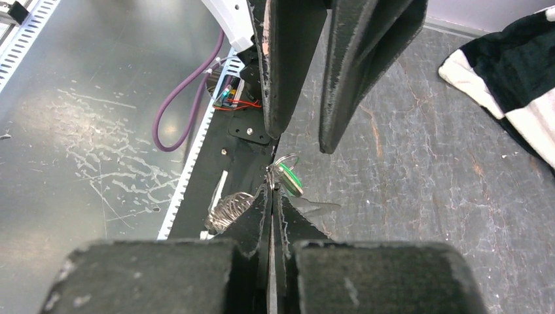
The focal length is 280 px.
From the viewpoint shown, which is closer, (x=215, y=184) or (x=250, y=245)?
(x=250, y=245)

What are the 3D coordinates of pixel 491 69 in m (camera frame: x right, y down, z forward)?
(0.382, -0.157, 0.497)

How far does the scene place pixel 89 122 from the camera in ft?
1.501

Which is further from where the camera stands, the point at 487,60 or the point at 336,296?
the point at 487,60

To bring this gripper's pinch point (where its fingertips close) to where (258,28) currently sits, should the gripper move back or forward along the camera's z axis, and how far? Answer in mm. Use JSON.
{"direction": "back", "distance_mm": 33}

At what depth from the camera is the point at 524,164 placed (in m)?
0.474

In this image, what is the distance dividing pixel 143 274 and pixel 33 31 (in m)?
0.675

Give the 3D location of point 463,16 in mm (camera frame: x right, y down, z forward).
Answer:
(396, -300, 592)

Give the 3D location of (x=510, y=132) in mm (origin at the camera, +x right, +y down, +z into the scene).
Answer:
(405, -44, 484)

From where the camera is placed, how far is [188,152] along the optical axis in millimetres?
451

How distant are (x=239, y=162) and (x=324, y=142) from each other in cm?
33.4

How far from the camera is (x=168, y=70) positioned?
493 mm

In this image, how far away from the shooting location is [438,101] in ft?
1.650

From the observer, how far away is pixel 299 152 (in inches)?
18.21

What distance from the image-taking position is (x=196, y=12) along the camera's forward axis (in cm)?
53.3

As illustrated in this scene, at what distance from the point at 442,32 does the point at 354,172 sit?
350 millimetres

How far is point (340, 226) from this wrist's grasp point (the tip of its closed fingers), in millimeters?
310

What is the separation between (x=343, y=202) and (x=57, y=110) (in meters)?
0.489

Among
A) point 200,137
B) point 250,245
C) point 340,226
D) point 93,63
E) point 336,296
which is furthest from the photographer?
point 93,63

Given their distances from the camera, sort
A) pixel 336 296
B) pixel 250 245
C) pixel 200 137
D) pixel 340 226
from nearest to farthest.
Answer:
pixel 336 296
pixel 250 245
pixel 340 226
pixel 200 137

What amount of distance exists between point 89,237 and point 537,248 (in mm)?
674

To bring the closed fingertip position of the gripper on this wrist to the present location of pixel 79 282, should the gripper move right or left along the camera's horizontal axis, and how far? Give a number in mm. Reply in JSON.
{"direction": "left", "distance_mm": 20}

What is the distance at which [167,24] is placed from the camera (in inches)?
20.57

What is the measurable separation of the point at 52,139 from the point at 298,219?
509mm

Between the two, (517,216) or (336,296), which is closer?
(336,296)

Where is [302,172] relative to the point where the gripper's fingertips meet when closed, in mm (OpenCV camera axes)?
(44, 6, 303)

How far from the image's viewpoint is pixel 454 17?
600 millimetres
